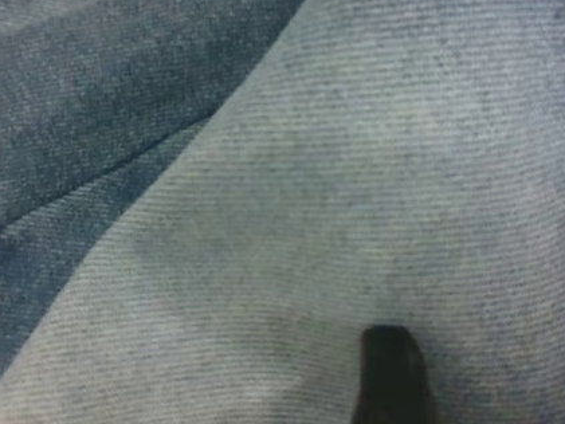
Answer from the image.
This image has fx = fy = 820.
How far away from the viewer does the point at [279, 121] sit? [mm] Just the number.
122

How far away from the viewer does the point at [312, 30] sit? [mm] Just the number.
123

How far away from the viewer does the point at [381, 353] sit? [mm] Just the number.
115

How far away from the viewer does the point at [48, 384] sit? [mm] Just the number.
128

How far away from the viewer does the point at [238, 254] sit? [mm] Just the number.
128

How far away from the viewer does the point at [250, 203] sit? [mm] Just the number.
126

